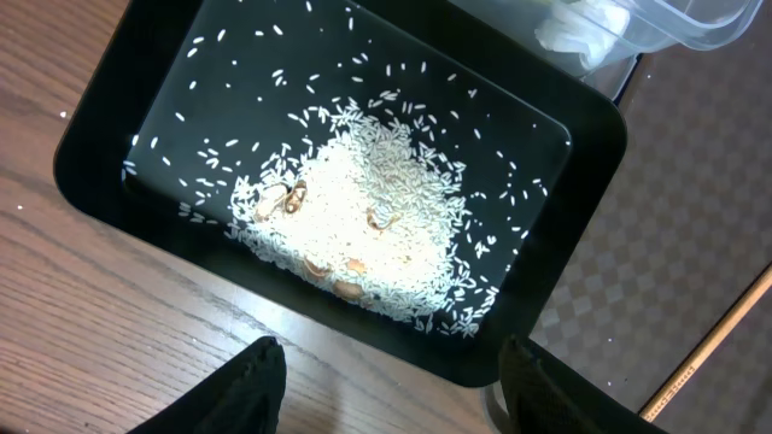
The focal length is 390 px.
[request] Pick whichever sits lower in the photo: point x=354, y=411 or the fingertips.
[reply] point x=354, y=411
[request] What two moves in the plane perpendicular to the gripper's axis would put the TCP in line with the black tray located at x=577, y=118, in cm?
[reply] 11.9 to the right, 2.0 up
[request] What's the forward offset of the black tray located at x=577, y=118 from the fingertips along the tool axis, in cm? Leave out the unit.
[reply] 17.7
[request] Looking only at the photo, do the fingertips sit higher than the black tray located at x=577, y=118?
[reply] no
